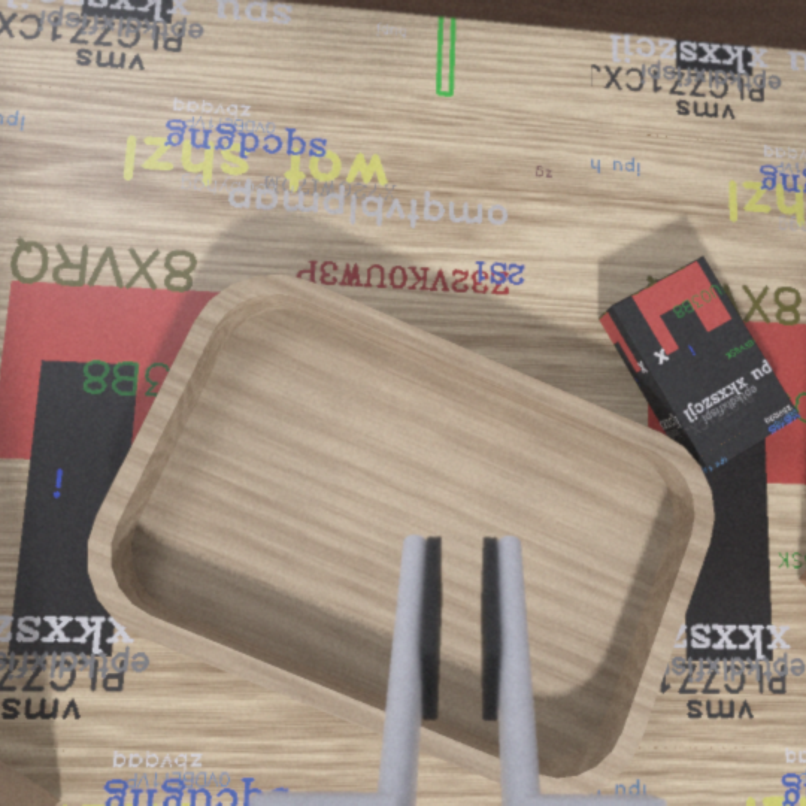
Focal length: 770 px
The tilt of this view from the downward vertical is 9 deg.
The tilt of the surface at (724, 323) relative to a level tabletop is 0 deg.
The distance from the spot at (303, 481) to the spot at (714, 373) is 12.8 centimeters.
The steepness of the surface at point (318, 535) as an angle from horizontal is 0 deg.
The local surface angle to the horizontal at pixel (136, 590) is 89 deg.
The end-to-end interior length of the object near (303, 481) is 14.8 centimeters.
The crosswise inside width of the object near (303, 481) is 9.4 centimeters.
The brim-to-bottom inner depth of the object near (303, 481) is 1.7 centimeters.
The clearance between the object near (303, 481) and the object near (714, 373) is 0.4 centimeters.
